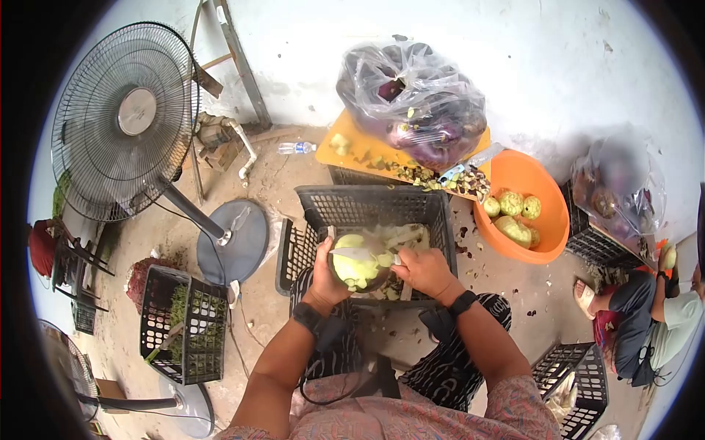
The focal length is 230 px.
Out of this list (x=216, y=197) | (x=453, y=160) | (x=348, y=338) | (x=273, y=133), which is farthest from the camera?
(x=273, y=133)

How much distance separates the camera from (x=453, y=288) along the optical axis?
354 mm

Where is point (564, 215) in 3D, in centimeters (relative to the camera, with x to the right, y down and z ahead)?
(84.8, -7.9, 72.6)

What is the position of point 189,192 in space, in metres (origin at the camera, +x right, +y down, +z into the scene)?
(-1.123, -0.249, 1.031)

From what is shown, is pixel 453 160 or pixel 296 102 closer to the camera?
pixel 453 160

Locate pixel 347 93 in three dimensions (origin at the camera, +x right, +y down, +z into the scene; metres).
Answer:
(-0.072, -0.395, 0.547)

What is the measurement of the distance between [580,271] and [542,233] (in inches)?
14.29

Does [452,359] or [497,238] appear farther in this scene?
[497,238]

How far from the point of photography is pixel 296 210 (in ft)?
3.119

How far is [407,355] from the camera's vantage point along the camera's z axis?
718mm

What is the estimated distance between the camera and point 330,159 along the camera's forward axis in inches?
28.17

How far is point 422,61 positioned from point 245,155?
1.072 metres

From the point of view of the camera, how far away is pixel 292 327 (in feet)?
1.114

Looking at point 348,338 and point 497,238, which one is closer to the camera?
point 348,338

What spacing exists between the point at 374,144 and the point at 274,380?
28.61 inches

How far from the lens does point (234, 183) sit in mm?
1048

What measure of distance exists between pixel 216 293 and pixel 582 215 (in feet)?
5.370

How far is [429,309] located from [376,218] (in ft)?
1.911

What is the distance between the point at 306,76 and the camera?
0.888 metres

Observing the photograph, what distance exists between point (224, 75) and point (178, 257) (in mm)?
1065

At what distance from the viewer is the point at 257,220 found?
90.5 cm

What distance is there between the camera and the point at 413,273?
1.190 ft

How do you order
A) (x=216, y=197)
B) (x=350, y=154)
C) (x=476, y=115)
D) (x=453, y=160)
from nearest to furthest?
(x=476, y=115) < (x=453, y=160) < (x=350, y=154) < (x=216, y=197)
